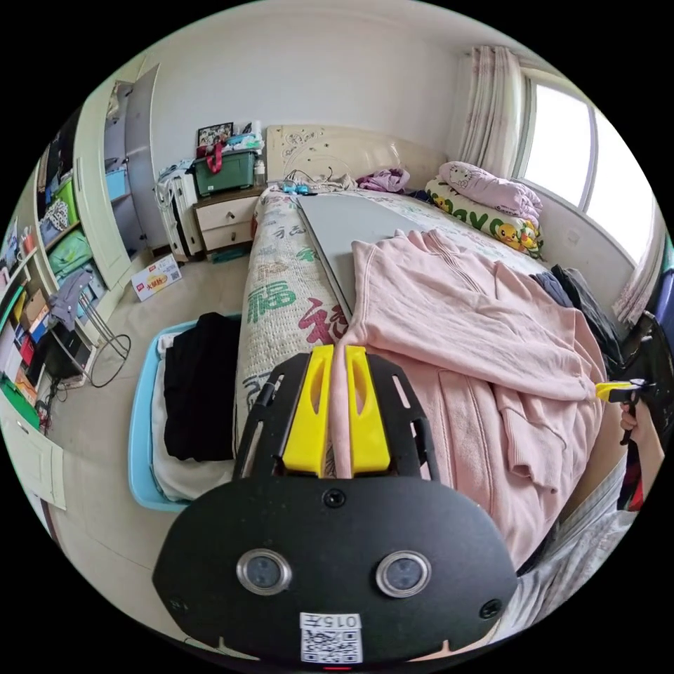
1. Now determine: point 302,239 or point 499,250, which is farther from the camera?
point 499,250
2. Now determine: point 238,215 or point 487,304, which is farther from the camera?
point 238,215
3. Now determine: point 192,225 or point 193,480, which is farther from the camera?
point 192,225
4. How much is the distance from point 467,406 to point 193,480 in m? Just the number.
0.564
5. Where along the depth axis is point 467,406, counting from the camera in m? Just the number.
0.186
6. I'd like to know the distance between point 302,239 and point 487,304. Use m. Just the number.
0.521
